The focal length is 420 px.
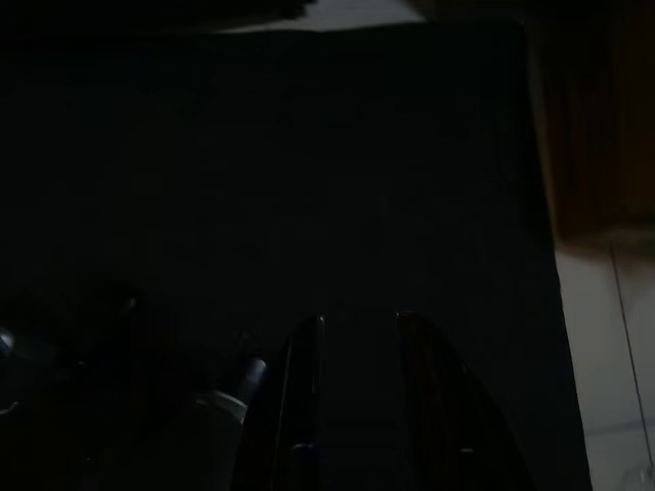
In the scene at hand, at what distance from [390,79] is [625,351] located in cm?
49.5

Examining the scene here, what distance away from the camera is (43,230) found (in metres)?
0.545

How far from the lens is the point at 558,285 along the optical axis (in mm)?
558

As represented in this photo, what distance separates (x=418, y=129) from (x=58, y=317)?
53.8 centimetres

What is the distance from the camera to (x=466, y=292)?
54.6 centimetres

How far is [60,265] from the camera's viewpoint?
0.537 m

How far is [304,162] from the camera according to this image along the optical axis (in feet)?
1.832

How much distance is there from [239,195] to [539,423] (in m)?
0.498

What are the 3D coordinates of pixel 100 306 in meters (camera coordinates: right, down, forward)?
(-0.293, 0.085, 0.533)

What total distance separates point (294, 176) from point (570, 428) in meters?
0.497

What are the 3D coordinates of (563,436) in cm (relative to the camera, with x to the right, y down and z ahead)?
(31.3, 25.8, 54.1)

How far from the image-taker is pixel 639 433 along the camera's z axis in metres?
0.551

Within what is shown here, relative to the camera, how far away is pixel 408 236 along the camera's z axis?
0.549 m

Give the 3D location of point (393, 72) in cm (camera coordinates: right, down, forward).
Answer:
(9.5, -24.1, 58.6)

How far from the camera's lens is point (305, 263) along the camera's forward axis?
0.543 metres

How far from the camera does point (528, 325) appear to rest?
0.549m

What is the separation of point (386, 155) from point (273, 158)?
0.153 metres

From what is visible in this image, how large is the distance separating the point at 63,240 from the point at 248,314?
0.861 ft
